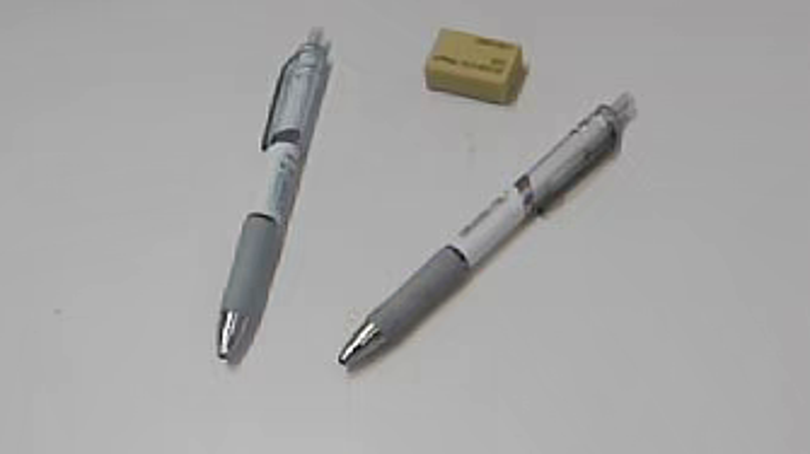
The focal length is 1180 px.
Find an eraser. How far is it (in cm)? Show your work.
Pixel: (467, 66)
Endpoints: (430, 57), (522, 77)
Apparent size = √((522 − 430)² + (77 − 57)²) = 94 px
Actual size ≈ 3.5 cm
Depth = focal length × actual size / apparent size = 1180 × 3.5 / 94 = 43.9 cm
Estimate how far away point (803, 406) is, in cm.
36.7
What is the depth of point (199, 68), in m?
0.45
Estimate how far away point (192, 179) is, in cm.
42.5
